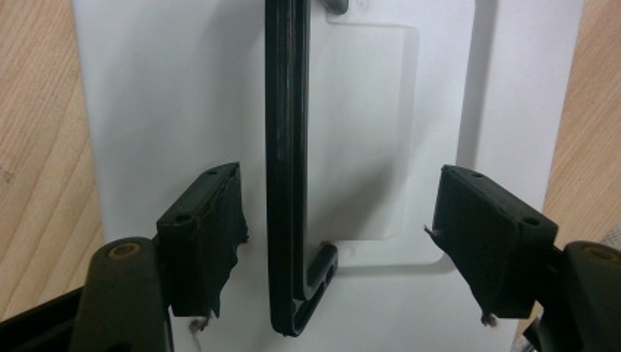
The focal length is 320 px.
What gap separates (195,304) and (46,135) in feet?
0.393

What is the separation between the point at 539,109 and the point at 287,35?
10.9cm

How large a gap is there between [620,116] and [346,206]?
13.9 cm

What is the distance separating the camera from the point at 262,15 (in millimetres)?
113

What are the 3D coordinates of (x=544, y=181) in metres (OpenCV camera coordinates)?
(0.098, 0.002, 0.131)

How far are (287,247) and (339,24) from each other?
82 millimetres

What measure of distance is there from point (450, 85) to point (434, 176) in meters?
0.036

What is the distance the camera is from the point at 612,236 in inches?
6.45

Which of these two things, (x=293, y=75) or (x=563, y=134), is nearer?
(x=293, y=75)

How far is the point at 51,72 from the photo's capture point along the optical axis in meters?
0.131

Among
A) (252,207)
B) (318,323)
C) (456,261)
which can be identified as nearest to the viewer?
(456,261)

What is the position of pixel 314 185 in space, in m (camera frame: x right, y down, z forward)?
(0.002, 0.004, 0.128)

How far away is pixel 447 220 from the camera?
0.304 feet

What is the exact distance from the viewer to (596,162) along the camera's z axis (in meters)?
0.153

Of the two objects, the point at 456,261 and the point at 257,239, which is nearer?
the point at 456,261

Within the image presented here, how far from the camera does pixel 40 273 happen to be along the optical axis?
0.503 feet

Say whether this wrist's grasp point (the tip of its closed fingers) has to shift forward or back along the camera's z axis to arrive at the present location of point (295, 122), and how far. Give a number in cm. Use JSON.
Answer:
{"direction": "back", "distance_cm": 3.8}

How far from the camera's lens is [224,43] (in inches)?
4.47

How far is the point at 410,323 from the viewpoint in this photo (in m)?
0.144

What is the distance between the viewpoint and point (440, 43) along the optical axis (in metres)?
0.119

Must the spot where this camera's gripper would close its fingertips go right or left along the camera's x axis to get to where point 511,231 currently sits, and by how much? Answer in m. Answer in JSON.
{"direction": "right", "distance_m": 0.033}

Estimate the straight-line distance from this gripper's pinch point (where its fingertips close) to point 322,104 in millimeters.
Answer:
35

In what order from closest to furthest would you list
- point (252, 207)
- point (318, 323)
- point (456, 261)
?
point (456, 261) < point (252, 207) < point (318, 323)

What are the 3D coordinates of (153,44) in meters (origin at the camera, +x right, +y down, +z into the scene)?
(-0.055, -0.046, 0.112)

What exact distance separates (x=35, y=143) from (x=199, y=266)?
122 millimetres

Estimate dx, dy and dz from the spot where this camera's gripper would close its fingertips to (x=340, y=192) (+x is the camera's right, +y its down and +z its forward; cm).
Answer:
(0.2, 0.0, 1.7)

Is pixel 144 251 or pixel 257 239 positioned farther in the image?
pixel 257 239
